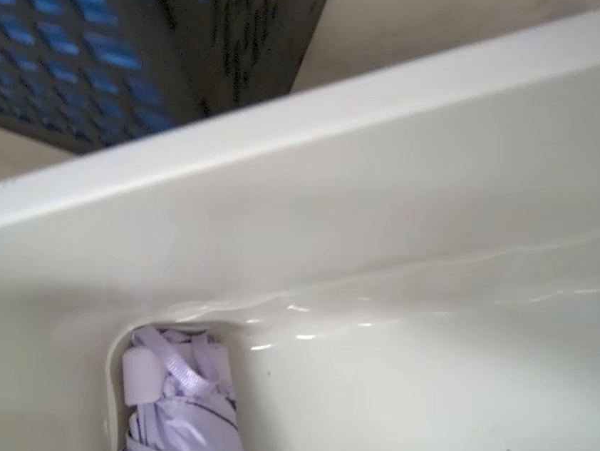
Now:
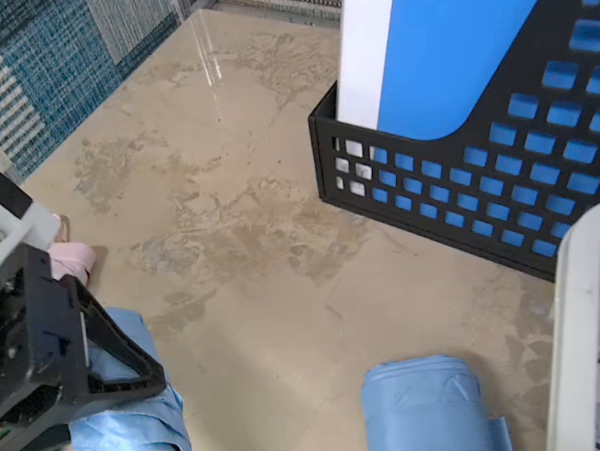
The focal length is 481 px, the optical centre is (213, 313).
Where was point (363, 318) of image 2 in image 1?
out of view
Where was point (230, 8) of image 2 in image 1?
out of view
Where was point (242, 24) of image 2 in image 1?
out of view
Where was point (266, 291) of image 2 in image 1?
out of view
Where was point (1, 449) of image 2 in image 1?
out of view
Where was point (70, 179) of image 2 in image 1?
out of view
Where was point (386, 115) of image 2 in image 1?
out of view
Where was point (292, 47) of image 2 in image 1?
out of view
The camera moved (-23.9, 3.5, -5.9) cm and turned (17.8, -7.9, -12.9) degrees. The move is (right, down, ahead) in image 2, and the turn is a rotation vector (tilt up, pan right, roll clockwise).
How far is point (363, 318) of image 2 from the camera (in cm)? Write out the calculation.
In image 1: out of view, so can't triangulate
Depth by eye ≈ 38.4 cm
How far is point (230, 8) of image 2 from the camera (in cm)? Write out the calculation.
In image 1: out of view, so can't triangulate
Depth by eye ≈ 68.7 cm
